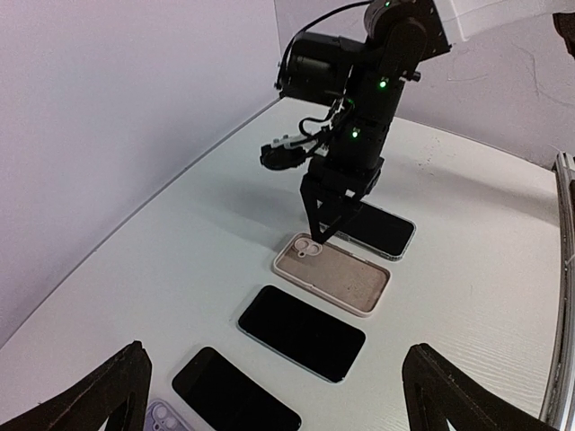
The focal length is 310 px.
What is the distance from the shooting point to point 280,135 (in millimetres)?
655

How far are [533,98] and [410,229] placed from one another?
425 mm

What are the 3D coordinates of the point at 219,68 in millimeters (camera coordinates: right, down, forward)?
(-130, -312, 616)

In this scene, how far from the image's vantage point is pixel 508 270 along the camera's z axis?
0.35m

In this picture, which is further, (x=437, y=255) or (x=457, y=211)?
(x=457, y=211)

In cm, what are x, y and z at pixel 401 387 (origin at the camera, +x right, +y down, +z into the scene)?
(13.4, 19.4, 27.9)

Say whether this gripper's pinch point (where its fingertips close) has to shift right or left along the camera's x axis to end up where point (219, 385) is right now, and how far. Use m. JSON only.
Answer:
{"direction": "left", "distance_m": 0.067}

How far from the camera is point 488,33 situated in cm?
43.8

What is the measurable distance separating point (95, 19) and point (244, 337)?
20.42 inches

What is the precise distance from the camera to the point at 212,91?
0.62 metres

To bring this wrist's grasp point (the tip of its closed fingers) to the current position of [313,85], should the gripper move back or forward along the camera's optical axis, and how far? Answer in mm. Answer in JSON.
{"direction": "forward", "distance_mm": 171}

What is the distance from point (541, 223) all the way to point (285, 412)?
0.50 meters

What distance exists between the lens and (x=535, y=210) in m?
0.41

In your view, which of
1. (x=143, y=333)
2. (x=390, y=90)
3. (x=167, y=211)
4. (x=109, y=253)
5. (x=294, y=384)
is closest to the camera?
(x=390, y=90)

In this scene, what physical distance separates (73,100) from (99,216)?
217 mm

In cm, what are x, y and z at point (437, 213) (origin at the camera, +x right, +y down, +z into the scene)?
(25.3, 0.4, 44.5)

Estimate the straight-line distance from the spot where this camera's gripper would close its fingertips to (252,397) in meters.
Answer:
0.25

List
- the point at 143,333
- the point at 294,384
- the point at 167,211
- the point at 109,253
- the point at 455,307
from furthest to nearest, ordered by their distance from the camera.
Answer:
the point at 167,211 → the point at 109,253 → the point at 143,333 → the point at 455,307 → the point at 294,384

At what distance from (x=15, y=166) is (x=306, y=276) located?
0.46 metres

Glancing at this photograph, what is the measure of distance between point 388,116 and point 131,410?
11.50 inches

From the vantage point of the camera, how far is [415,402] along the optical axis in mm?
84

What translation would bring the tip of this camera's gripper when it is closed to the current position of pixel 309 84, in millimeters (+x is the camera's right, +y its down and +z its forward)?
(28, -168, 171)

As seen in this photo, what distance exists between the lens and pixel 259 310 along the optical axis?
14.41 inches

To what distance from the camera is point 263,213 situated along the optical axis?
0.49 metres

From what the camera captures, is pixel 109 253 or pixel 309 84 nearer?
pixel 309 84

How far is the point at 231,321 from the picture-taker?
36.7 cm
